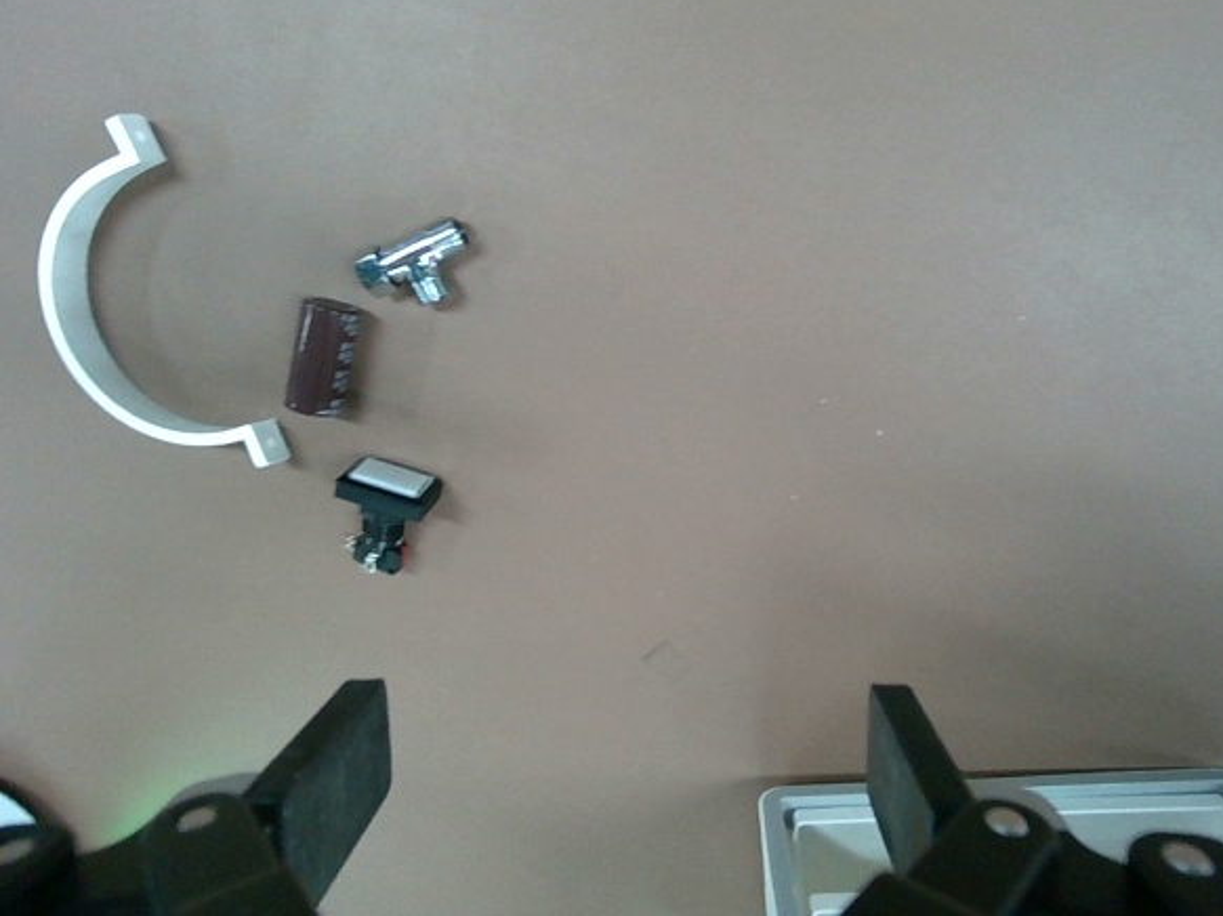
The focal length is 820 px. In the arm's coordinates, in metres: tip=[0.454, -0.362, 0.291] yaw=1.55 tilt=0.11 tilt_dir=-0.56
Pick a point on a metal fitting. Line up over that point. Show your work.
Metal fitting: at (408, 263)
Where the gripper would land: (690, 435)
Offset right in the picture ≈ -0.145 m
Offset up in the picture ≈ 0.098 m
Picture right, in the arm's axes = (cos(yaw), sin(yaw)) = (cos(1.55), sin(1.55)) = (0.021, 1.000)
Picture up, in the arm's axes = (-sin(yaw), cos(yaw)) = (-1.000, 0.021)
Move = offset right × picture right + offset up × picture up = -0.145 × (0.021, 1.000) + 0.098 × (-1.000, 0.021) = (-0.101, -0.143) m
New position = tip + move = (0.454, -0.362) + (-0.101, -0.143) = (0.353, -0.505) m
Length of the move = √((-0.101)² + (-0.143)²) = 0.175 m
Already lined up (within 0.02 m)? 0.175 ≥ 0.02, so no
